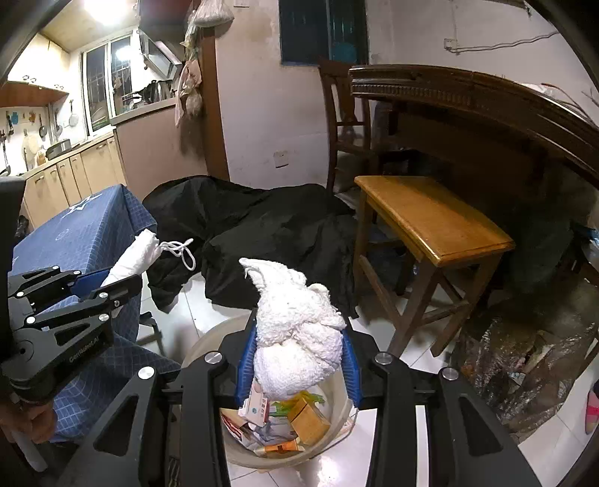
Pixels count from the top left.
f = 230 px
* **Euclidean distance the yellow-topped wooden stool at (431, 217) to the cream waste bucket at (210, 337):** 44 cm
* **line length pixel (292, 253) to pixel (334, 94):** 107 cm
* **spatial distance pixel (143, 308) to pixel (212, 336):** 70 cm
